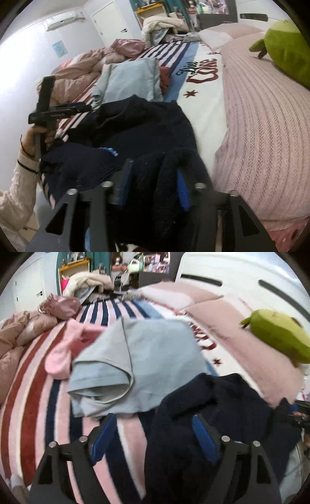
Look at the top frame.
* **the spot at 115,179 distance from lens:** 8 cm
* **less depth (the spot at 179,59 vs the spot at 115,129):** the spot at 115,129
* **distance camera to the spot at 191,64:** 42 cm
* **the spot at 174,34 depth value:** 125 cm
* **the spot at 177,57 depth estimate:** 54 cm
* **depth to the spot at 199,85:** 30 cm
